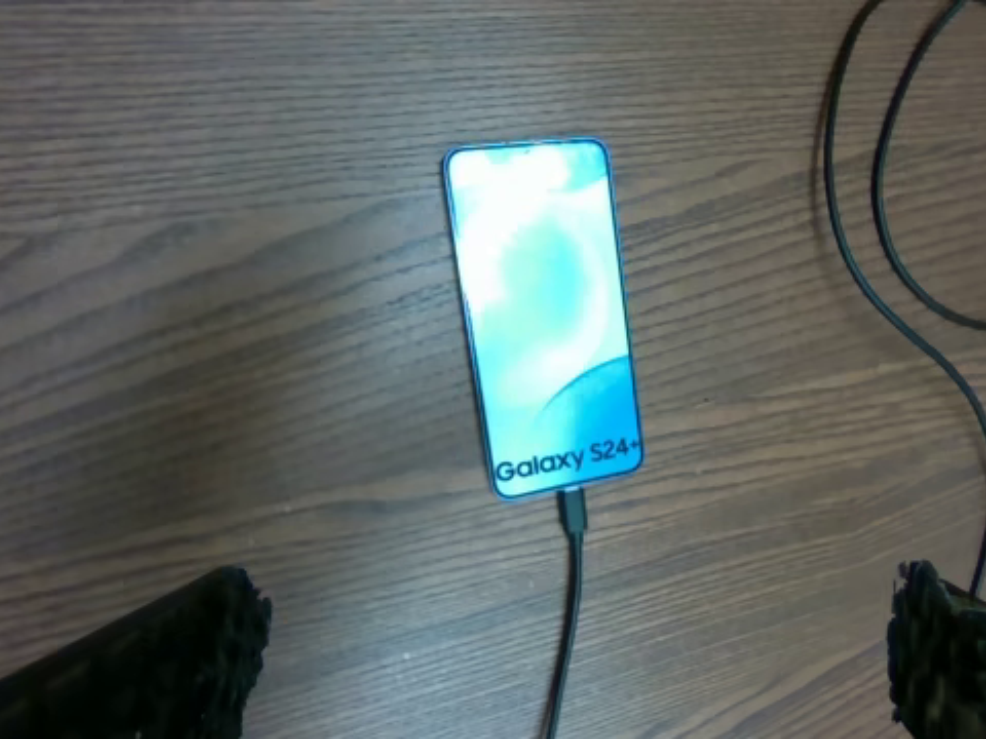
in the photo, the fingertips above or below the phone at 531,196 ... below
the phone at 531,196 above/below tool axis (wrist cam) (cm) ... up: 1.1
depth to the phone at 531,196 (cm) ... 29.7
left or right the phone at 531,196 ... left
